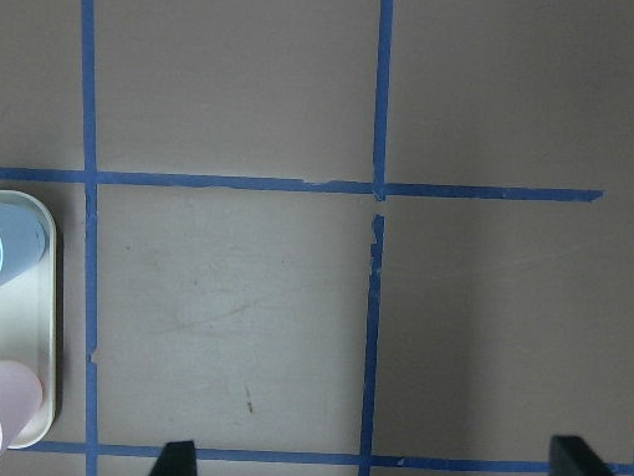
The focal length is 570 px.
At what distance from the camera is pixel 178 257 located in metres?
0.486

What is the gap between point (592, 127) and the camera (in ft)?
1.524

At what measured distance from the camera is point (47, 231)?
480 mm

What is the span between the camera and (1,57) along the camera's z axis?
469 millimetres

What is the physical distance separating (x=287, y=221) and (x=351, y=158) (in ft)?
0.244

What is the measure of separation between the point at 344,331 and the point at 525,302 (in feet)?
0.507

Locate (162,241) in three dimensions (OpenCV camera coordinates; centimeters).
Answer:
(-13.0, 0.3, 48.5)

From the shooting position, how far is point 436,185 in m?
0.473

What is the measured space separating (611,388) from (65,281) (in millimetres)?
476

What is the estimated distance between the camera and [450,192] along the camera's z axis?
0.474 meters

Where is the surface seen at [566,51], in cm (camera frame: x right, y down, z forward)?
(20.0, -15.0, 45.8)

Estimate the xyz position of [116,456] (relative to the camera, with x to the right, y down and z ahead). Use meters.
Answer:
(-0.177, 0.193, 0.509)

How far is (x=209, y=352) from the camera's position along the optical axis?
496 mm

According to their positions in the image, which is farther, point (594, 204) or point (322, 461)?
point (322, 461)

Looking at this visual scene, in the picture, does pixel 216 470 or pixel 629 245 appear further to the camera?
pixel 216 470

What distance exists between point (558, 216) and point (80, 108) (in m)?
0.404

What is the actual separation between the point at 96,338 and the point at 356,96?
11.84 inches

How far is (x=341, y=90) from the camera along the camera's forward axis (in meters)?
0.466

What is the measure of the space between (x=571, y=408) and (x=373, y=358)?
178 mm

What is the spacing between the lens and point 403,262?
1.581ft

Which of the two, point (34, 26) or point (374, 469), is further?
point (374, 469)
